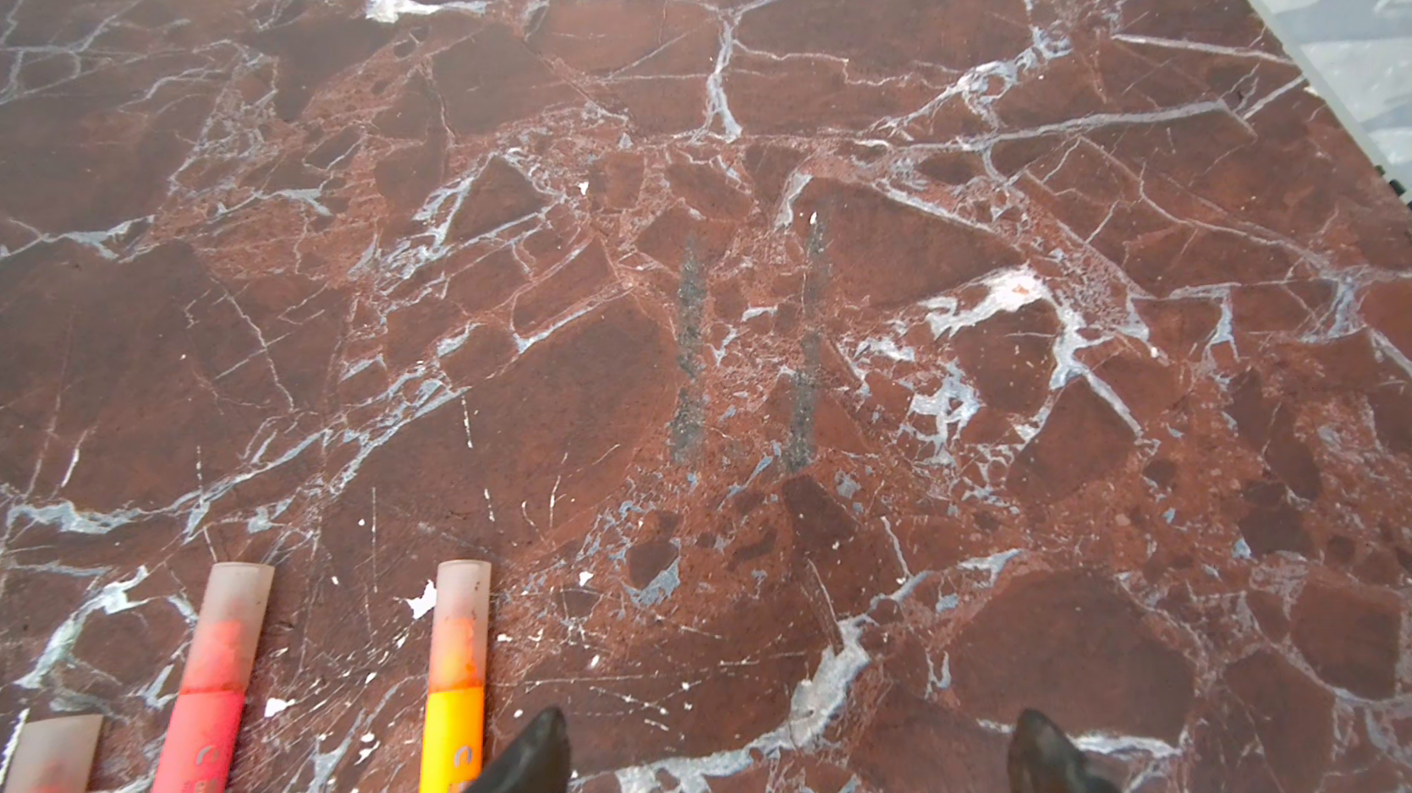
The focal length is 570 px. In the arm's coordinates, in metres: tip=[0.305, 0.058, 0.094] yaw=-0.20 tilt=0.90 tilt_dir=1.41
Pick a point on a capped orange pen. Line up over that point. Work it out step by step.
Capped orange pen: at (456, 690)
Spot straight below the gripper: (790, 716)
Offset right in the image ≈ -0.096 m
Offset up in the image ≈ 0.007 m
Image right, in the arm's axes = (cos(yaw), sin(yaw)) = (cos(-0.20), sin(-0.20)) = (0.980, -0.199)
Image up, in the arm's axes = (-sin(yaw), cos(yaw)) = (0.199, 0.980)
Move = offset right * image right + offset up * image up = -0.096 * (0.980, -0.199) + 0.007 * (0.199, 0.980) = (-0.093, 0.026) m
Goal = tip + move = (0.305, 0.058) + (-0.093, 0.026) = (0.212, 0.084) m
Length of the move = sqrt((-0.093)^2 + 0.026^2) = 0.097 m
Already lined up (within 0.02 m)? 0.097 >= 0.02, so no
